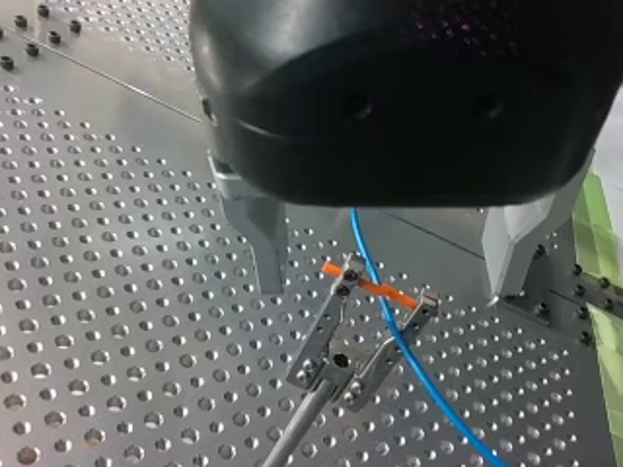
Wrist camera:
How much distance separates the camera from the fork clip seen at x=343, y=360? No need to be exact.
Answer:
Looks like 8 in.
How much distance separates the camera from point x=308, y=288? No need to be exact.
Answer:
Around 16 in.
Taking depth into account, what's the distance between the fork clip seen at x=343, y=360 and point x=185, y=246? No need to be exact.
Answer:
That's roughly 8 in.
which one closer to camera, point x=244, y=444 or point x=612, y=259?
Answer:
Looks like point x=244, y=444.
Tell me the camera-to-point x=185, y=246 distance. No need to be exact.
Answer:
About 16 in from the camera.
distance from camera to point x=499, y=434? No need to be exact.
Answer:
Looks like 14 in.
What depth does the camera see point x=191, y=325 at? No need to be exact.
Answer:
Close to 14 in.
